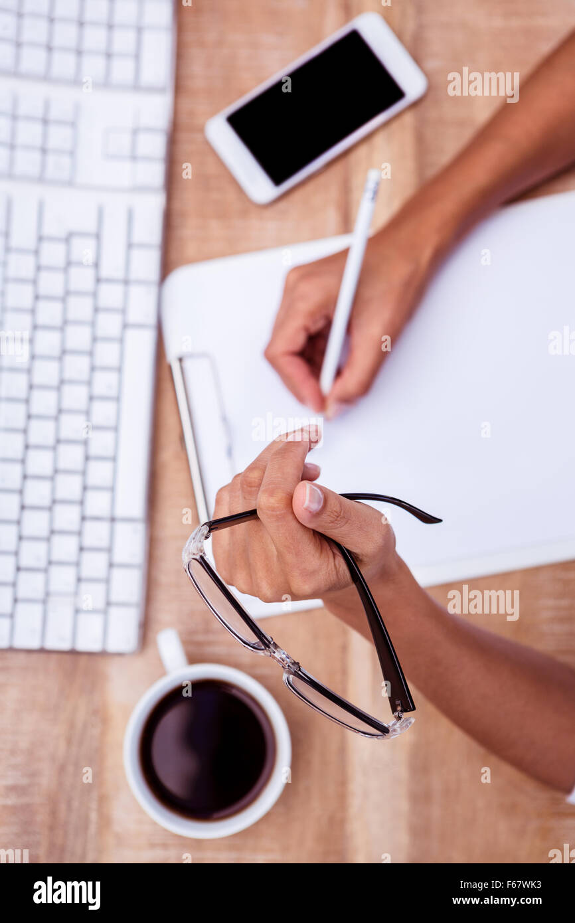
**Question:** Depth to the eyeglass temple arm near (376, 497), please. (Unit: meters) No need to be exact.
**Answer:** I'd estimate 0.46 m.

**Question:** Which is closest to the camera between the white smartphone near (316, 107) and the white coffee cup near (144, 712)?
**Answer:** The white coffee cup sits closer.

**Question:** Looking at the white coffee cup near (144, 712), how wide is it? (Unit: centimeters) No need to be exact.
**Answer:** It measures about 9 cm.

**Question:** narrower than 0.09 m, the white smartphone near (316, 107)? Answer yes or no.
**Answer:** Yes

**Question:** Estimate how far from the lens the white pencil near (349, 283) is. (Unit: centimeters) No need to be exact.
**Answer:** 56 cm from the camera.

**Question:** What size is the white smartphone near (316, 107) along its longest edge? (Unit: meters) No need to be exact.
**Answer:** around 0.13 m

